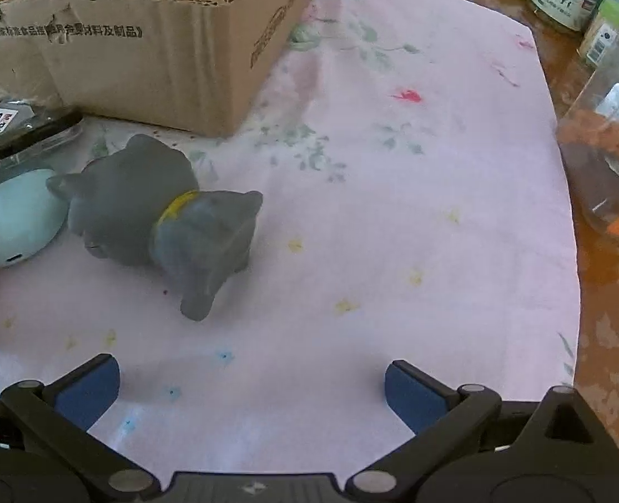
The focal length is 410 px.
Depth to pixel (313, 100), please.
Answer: around 8.5 in
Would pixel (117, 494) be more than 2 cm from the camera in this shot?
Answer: yep
